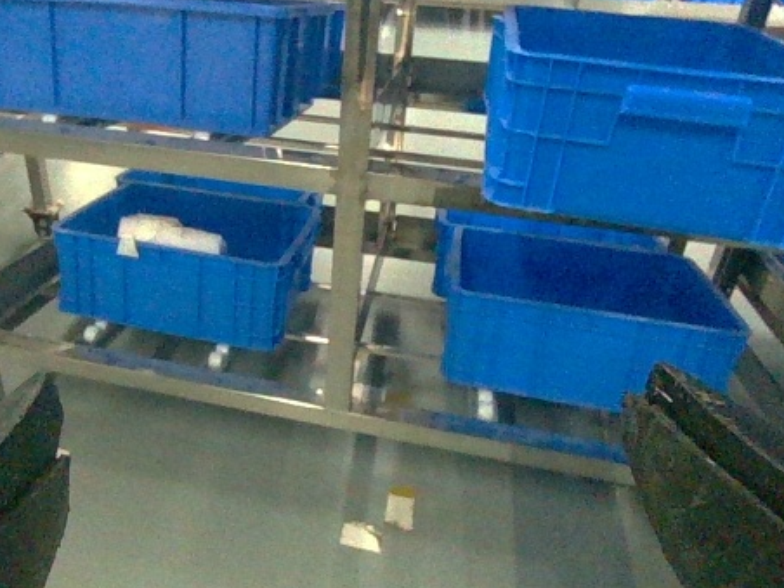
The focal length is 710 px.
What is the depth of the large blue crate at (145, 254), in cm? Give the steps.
Actual size ≈ 42.0 cm
Endpoints: (56, 240), (297, 280)
Size in pixels = √((297 - 56)² + (280 - 240)²) = 244 px
Distance from the camera = focal length · actual size / size in pixels = 710 · 42.0 / 244 = 122.2 cm
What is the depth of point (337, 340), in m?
1.00
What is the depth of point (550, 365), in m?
1.08
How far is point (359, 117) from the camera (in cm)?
83.1
